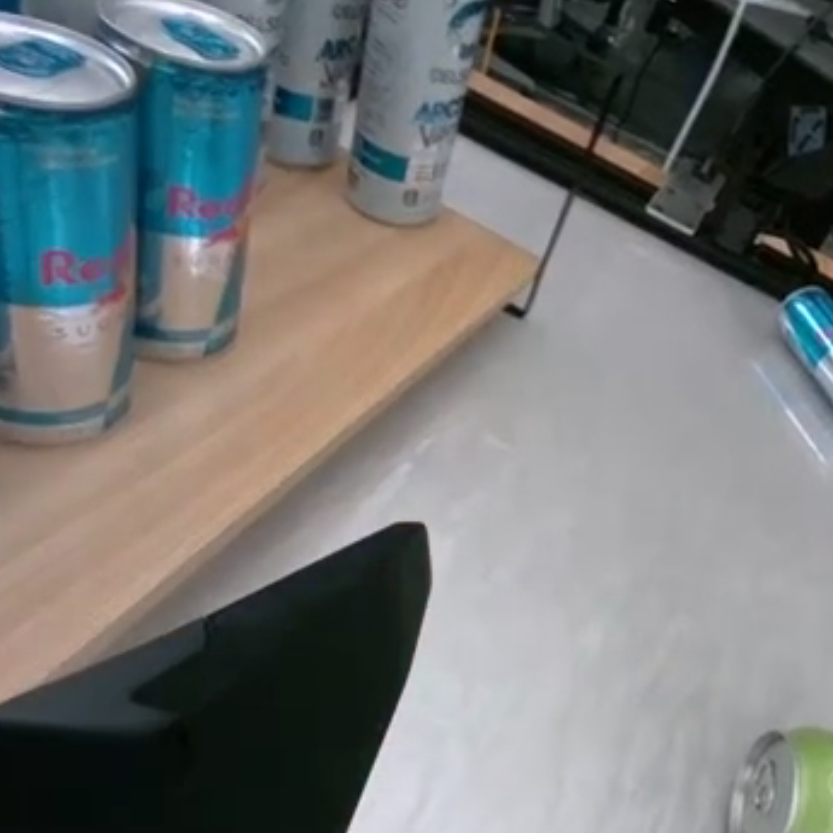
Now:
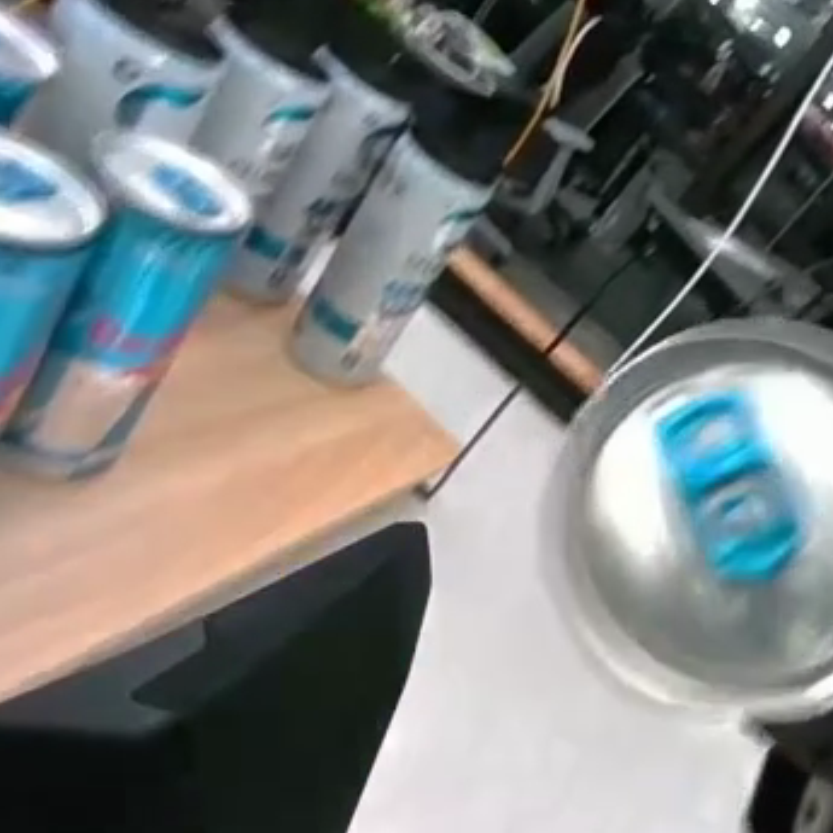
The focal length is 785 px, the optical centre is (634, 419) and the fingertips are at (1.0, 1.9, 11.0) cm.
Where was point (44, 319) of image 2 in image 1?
[124, 190]
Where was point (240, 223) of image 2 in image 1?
[260, 59]
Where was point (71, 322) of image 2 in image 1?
[149, 200]
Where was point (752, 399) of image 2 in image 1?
out of view
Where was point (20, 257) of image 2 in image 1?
[80, 123]
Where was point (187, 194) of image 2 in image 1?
[199, 42]
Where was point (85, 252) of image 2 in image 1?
[133, 112]
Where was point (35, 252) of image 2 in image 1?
[91, 114]
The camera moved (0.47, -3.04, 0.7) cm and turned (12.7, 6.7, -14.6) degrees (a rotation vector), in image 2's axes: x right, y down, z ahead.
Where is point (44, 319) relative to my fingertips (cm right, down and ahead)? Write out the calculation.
Same point in image 1: (124, 190)
Lens distortion: small
Without the rotation = (124, 190) rotated by (-12.7, -6.7, 14.6) degrees = (75, 224)
Parallax in y = 224 − 319 = -95 px
Pixels from centre = 224 − 419 = -195 px
Depth = (focal length × move down − pixels from centre × move ahead) ÷ parallax = (785 × (-3.04) − (-195) × 0.7) ÷ (-95) = (-2386.4 − (-136.5)) ÷ (-95) = -2249.9 ÷ (-95) = 23.7 cm
Right of the camera ≈ -18.1 cm
Down from the camera ≈ -3.0 cm
Offset = (right, down, depth) − fingertips = (-18.1, -3.0, 23.7) − (1.0, 1.9, 11.0) = (-19.1, -4.9, 12.7) cm
Between the fingers? no
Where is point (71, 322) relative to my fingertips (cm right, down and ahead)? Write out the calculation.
Same point in image 1: (149, 200)
Lens distortion: small
Without the rotation = (149, 200) rotated by (-12.7, -6.7, 14.6) degrees = (97, 240)
Parallax in y = 240 − 322 = -82 px
Pixels from centre = 240 − 419 = -179 px
Depth = (focal length × move down − pixels from centre × move ahead) ÷ parallax = (785 × (-3.04) − (-179) × 0.7) ÷ (-82) = (-2386.4 − (-125.3)) ÷ (-82) = -2261.1 ÷ (-82) = 27.6 cm
Right of the camera ≈ -20.1 cm
Down from the camera ≈ -3.5 cm
Offset = (right, down, depth) − fingertips = (-20.1, -3.5, 27.6) − (1.0, 1.9, 11.0) = (-21.1, -5.4, 16.6) cm
Between the fingers? no
